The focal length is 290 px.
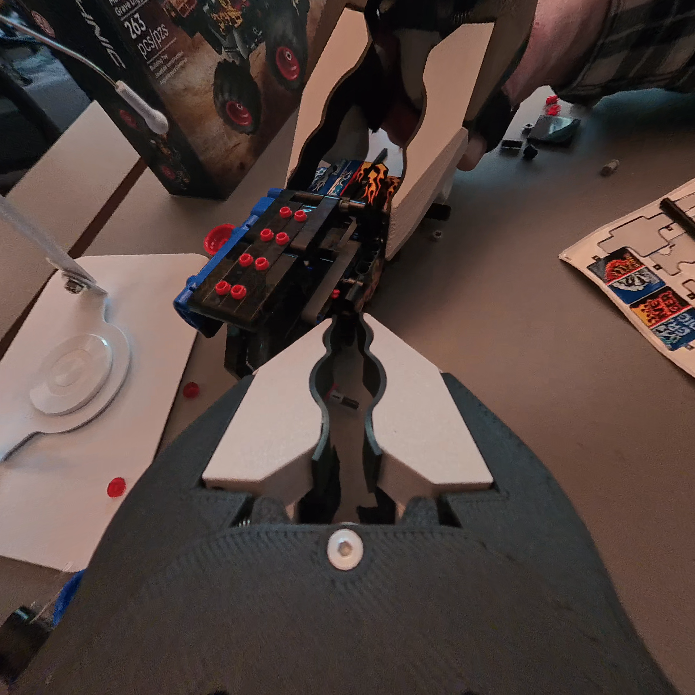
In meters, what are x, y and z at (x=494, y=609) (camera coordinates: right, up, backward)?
(0.022, -0.038, -0.043)

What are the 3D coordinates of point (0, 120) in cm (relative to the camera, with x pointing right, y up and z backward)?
(-76.9, 50.3, -64.6)

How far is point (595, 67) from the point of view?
0.191 meters

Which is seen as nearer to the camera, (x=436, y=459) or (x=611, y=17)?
(x=436, y=459)

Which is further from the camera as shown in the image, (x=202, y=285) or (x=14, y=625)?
(x=14, y=625)

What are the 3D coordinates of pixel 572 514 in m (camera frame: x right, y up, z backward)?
(0.045, -0.033, -0.058)

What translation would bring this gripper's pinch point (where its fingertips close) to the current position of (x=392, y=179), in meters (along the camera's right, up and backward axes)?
(0.027, 0.086, -0.025)

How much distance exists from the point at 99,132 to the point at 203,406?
0.420 m

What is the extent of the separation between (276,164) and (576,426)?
0.322 m

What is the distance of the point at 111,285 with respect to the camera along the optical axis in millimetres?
252

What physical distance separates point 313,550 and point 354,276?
123 mm

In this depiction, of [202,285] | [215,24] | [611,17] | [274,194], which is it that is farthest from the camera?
[215,24]

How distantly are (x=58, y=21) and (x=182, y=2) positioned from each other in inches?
2.95

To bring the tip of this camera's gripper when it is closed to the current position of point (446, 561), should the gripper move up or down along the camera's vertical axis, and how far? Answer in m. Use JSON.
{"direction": "down", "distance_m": 0.050}

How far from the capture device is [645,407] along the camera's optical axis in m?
0.154

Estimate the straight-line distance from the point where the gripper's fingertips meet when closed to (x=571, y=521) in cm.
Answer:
11.5

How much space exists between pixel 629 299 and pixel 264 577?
23.3cm

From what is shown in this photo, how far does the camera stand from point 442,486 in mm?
63

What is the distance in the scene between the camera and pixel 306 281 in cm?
13.4

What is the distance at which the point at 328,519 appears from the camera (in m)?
0.158

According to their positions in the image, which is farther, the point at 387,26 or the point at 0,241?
the point at 0,241

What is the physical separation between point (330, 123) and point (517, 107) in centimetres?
12.2

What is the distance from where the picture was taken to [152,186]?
30.6 centimetres

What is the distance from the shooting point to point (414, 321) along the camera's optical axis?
19.7 centimetres

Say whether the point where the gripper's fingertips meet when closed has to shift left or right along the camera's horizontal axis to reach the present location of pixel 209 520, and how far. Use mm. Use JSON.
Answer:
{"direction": "left", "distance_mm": 27}

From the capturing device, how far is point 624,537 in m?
0.135

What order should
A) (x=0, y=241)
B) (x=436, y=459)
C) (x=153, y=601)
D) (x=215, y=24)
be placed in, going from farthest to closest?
(x=0, y=241), (x=215, y=24), (x=436, y=459), (x=153, y=601)
